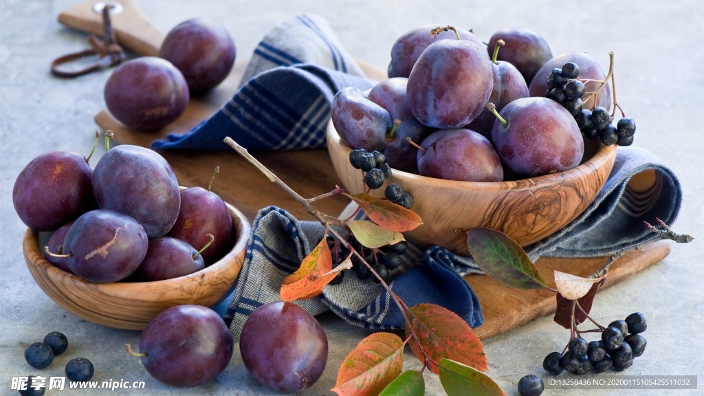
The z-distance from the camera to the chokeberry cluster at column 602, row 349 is fifty-eight centimetres.
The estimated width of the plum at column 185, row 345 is five centimetres.
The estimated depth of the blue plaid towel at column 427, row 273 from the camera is sixty-three centimetres.
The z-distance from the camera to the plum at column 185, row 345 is fifty-five centimetres.
